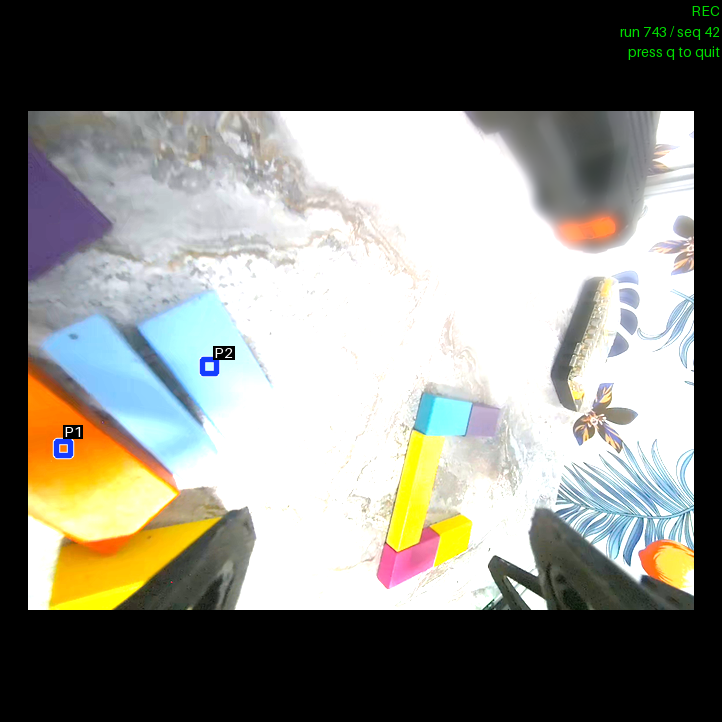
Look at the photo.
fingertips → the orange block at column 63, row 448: 0.12m.
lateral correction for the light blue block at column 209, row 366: Left.
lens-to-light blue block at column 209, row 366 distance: 0.12m.
